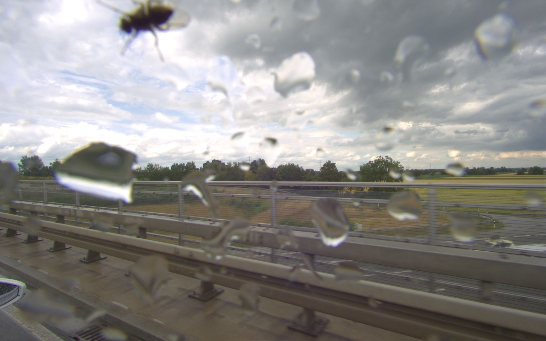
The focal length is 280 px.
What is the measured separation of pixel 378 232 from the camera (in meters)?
42.9

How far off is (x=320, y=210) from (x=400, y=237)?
31.8m

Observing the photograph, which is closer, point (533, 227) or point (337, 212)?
point (533, 227)

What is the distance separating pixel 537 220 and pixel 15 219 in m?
9.45

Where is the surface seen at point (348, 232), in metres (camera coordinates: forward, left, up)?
(40.21, -10.79, -7.91)

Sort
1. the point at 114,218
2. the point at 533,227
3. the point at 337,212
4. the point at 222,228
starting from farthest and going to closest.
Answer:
the point at 337,212 > the point at 222,228 > the point at 114,218 > the point at 533,227

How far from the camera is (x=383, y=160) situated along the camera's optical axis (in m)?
79.6

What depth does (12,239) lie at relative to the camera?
6248 mm

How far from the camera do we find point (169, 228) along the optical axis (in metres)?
46.1

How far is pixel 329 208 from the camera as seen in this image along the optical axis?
2785 inches

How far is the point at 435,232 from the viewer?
40.4 metres

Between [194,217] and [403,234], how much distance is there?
4204 cm

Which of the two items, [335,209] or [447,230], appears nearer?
[447,230]

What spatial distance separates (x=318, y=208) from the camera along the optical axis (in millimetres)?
72133

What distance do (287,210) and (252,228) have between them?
26142 mm

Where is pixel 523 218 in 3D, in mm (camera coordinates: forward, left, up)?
(2552, -2283, -375)

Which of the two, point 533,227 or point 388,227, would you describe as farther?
point 388,227

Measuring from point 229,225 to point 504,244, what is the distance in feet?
127

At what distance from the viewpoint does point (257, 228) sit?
43917mm

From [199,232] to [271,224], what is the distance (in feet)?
38.3

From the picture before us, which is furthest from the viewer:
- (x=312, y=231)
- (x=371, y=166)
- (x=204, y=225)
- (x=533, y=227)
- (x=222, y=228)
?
(x=371, y=166)

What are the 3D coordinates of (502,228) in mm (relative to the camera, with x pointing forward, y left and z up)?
(42908, -35240, -7775)

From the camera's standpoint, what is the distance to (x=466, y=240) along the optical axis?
116ft
